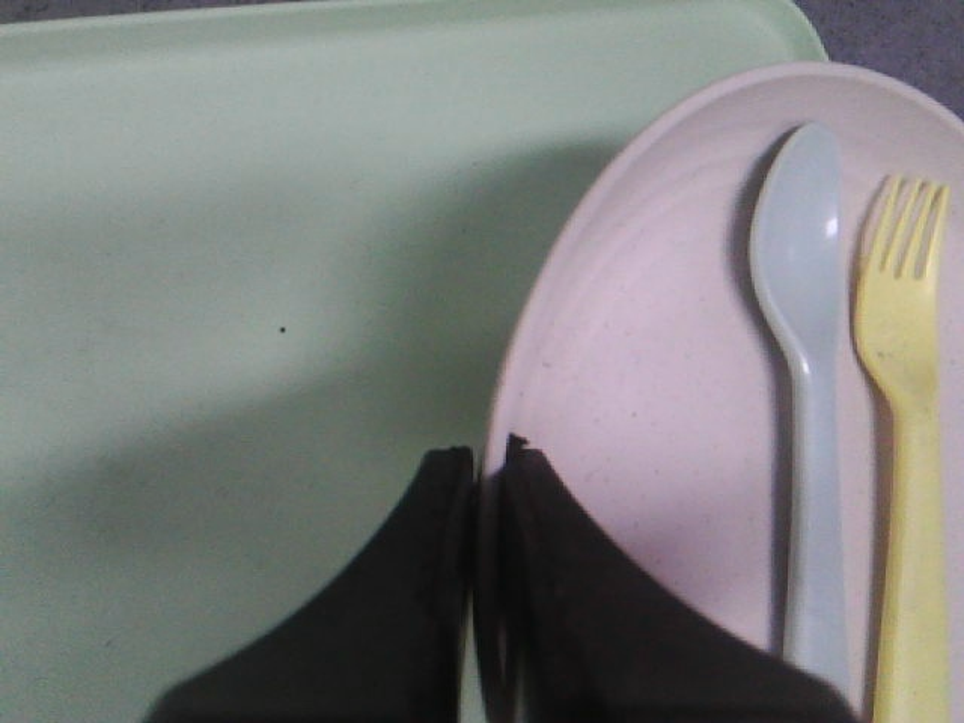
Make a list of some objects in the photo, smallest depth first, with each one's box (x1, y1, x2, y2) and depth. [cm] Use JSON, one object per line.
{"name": "light blue spoon", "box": [750, 124, 850, 694], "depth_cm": 18.5}
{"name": "yellow fork", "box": [854, 178, 949, 723], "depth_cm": 19.7}

